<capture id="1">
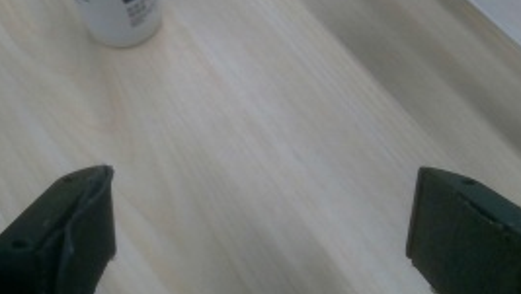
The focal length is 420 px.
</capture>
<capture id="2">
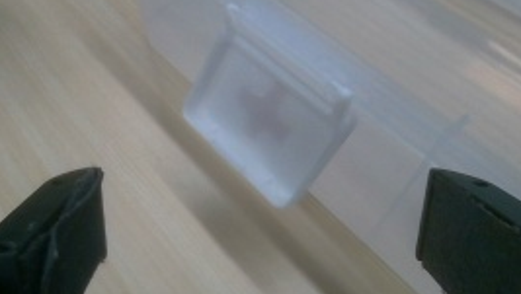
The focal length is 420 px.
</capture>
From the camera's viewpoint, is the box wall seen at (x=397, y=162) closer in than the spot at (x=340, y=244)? yes
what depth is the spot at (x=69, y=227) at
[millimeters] 75 mm
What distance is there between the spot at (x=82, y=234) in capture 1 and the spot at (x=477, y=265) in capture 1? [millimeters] 73 mm
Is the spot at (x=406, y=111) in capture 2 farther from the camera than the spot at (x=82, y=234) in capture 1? yes
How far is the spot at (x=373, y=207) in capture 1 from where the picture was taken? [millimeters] 151 mm
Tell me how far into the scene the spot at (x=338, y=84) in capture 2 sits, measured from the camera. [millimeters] 147 mm
